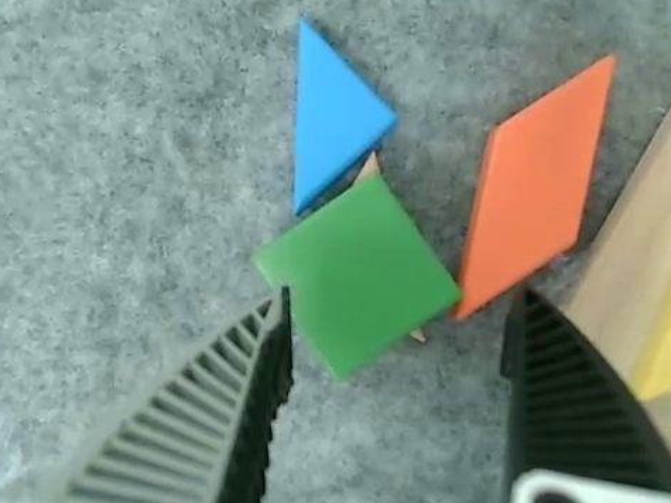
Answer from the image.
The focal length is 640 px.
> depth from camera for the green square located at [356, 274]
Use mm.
134 mm
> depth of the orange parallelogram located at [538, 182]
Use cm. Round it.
14 cm
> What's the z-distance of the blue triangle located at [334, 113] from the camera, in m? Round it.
0.14 m
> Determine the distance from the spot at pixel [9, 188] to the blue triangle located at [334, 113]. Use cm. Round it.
7 cm
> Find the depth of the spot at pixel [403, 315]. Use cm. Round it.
13 cm
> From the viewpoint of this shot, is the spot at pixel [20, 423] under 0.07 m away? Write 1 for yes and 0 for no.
0
